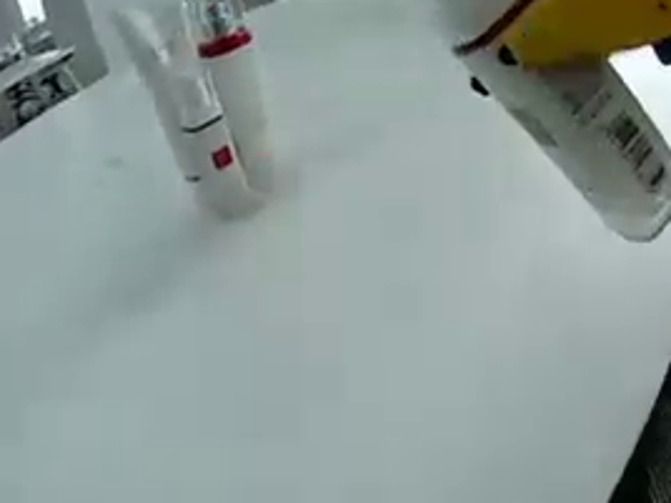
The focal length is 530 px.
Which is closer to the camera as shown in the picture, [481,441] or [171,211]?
[481,441]

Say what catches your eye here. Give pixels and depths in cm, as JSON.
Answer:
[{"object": "white table", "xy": [369, 359], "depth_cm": 26.5}, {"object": "bottle", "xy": [597, 138], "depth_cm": 12.6}]

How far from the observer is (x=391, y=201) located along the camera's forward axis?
0.380m

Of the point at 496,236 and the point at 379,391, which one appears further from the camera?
the point at 496,236

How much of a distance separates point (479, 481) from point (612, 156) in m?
0.141

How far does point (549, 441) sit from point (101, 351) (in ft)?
0.893

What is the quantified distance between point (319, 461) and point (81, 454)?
13.8 cm

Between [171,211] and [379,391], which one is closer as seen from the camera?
[379,391]

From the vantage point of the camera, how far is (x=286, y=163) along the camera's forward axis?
466 millimetres

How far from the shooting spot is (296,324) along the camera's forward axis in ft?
0.979

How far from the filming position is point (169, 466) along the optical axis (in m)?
0.236

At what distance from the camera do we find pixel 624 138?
4.92 inches

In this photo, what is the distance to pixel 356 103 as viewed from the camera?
553mm

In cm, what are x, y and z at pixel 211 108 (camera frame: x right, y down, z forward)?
(-8.9, -10.3, 36.4)

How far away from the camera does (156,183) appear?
50.5 cm

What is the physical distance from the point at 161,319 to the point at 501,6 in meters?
0.284

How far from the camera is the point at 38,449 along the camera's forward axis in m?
0.261

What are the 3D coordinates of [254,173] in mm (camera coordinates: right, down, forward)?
(-67, -65, 434)
